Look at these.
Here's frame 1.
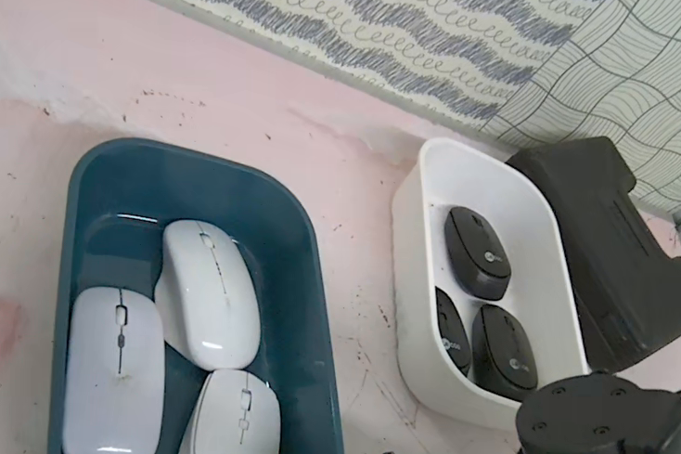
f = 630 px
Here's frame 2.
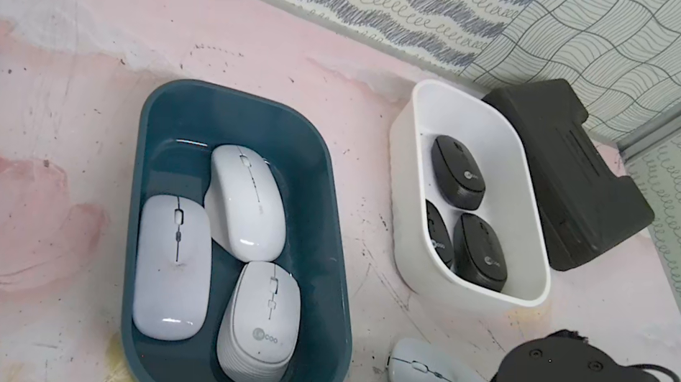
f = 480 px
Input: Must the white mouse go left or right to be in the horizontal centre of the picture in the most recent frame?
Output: Right.
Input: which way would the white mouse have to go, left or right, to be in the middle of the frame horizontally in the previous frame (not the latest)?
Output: Right.
